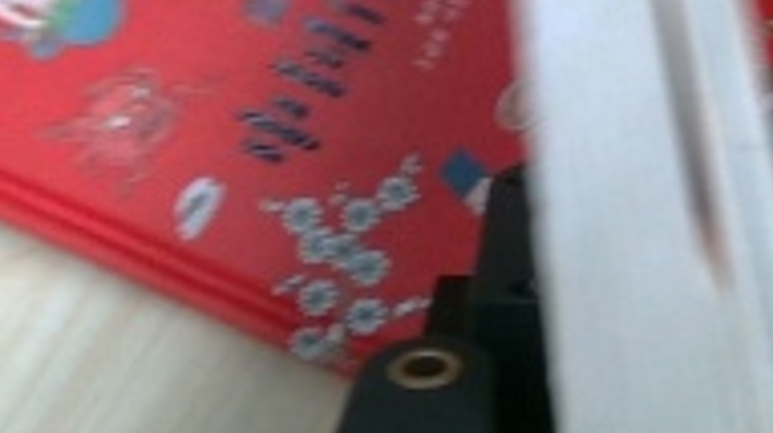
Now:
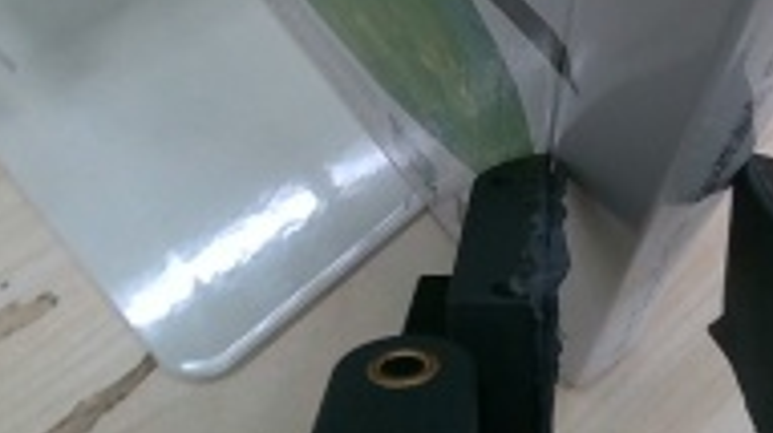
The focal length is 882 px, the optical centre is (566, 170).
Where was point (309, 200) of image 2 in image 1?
out of view
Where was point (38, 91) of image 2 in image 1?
out of view
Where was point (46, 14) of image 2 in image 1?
out of view
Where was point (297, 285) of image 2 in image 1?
out of view
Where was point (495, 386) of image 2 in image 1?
on the gripper
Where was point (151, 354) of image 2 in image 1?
out of view
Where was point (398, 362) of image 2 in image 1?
on the gripper
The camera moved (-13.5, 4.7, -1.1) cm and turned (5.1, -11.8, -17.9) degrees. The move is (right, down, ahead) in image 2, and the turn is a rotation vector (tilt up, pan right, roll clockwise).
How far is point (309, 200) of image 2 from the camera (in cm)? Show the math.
Same point in image 1: out of view, so can't triangulate
Depth by eye: about 17.7 cm
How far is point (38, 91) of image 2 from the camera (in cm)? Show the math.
Same point in image 1: out of view, so can't triangulate
Depth by eye: about 18.3 cm
